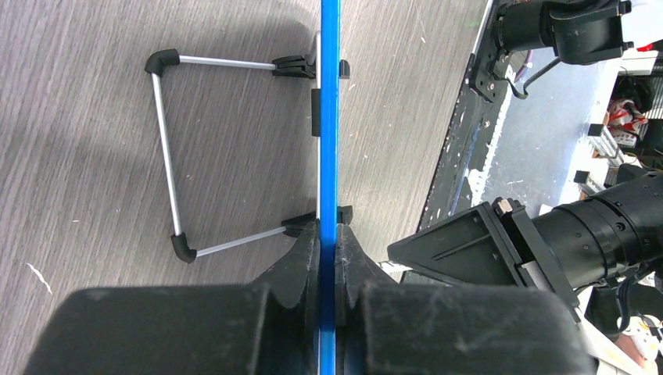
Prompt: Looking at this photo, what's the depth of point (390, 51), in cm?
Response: 36.9cm

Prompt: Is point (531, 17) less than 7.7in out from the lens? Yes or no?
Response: No

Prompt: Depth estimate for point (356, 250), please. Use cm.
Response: 10.9cm

